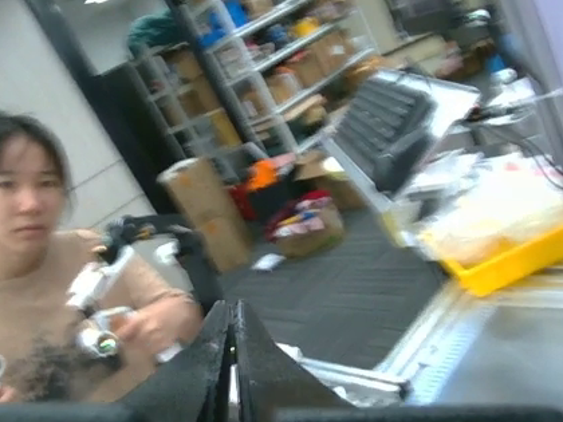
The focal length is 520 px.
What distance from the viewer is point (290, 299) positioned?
3175 mm

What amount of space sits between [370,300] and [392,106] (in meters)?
2.013

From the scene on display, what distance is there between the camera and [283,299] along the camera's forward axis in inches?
126.65

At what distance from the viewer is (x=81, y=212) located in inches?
151.14

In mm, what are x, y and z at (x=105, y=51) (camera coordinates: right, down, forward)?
(-1382, -1248, 4019)

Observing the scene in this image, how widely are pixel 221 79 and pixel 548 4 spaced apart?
12.236 feet

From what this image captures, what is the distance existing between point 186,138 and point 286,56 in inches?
41.40

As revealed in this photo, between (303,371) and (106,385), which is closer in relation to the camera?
(303,371)

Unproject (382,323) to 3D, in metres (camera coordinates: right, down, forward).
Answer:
(0.478, 0.539, 2.498)

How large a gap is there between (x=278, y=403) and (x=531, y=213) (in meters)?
0.967

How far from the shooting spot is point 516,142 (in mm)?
773

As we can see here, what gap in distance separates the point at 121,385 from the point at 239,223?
3.175 metres

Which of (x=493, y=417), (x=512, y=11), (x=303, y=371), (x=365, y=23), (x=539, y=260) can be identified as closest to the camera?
(x=493, y=417)

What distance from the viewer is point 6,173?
2.471ft

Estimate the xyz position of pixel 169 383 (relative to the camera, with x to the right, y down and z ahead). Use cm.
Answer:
(-1.8, 2.8, 8.1)

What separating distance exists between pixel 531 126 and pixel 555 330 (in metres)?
0.308

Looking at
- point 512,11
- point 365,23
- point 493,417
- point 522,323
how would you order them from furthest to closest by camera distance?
1. point 365,23
2. point 522,323
3. point 512,11
4. point 493,417

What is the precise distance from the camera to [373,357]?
2288mm

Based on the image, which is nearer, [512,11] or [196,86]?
[512,11]

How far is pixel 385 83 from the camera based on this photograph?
0.898m

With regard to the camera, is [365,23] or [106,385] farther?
[365,23]

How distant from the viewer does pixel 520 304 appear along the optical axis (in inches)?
35.08

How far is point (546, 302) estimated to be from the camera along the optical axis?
871mm
